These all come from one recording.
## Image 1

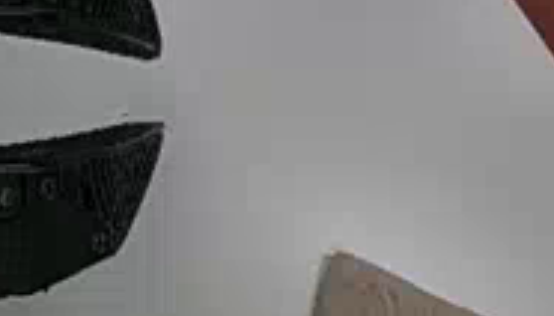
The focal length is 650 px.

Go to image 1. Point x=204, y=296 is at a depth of two hundred seventy-two millimetres.
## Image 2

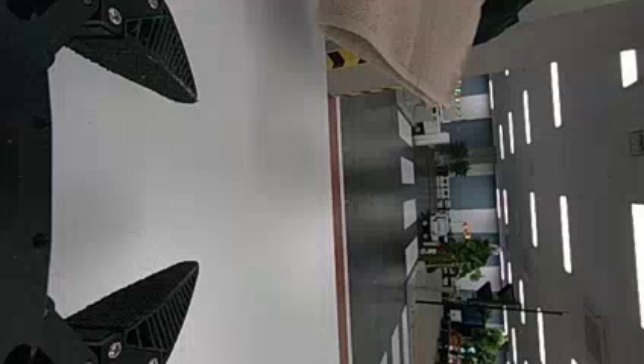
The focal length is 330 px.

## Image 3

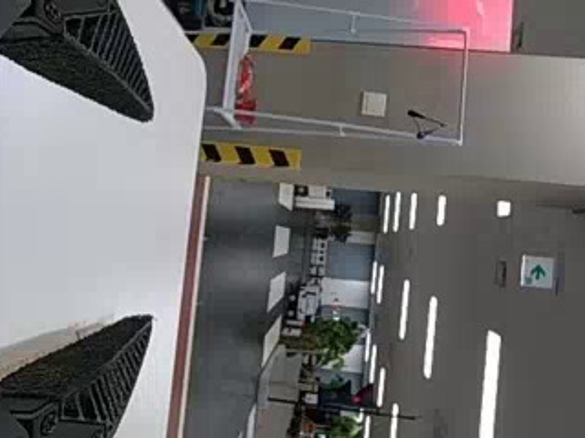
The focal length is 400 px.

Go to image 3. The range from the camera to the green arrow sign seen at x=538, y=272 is two thousand eight hundred twelve millimetres.
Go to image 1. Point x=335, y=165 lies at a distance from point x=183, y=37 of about ninety-nine millimetres.
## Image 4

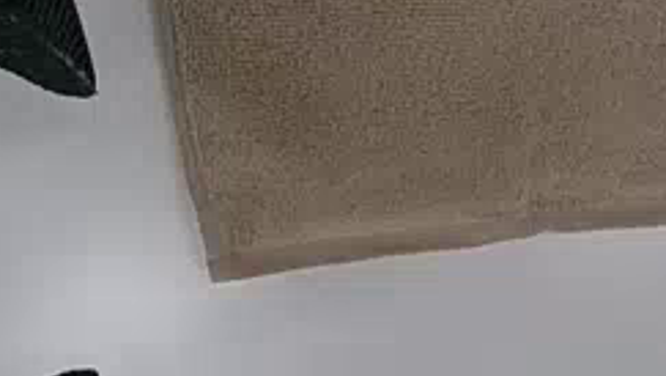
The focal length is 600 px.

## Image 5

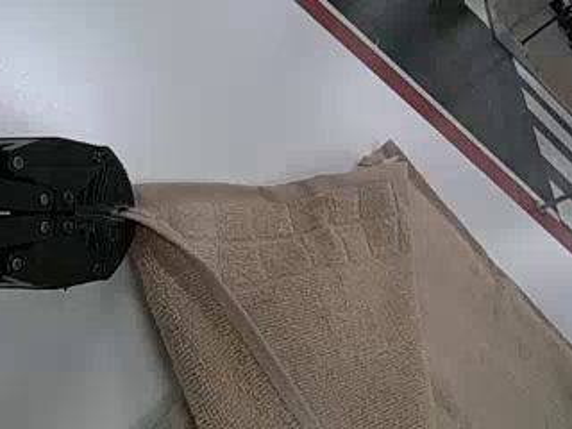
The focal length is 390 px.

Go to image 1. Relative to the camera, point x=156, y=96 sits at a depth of two hundred eighty-three millimetres.
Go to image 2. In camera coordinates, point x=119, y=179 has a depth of two hundred forty-five millimetres.
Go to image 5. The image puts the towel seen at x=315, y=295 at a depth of two hundred fifty-four millimetres.
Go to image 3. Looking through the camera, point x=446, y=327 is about five thousand four hundred thirty-four millimetres away.
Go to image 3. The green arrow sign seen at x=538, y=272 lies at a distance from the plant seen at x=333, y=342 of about six thousand six hundred forty-seven millimetres.
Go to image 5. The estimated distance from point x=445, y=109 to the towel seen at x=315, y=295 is three thousand forty-four millimetres.
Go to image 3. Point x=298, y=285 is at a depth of eleven thousand thirty millimetres.
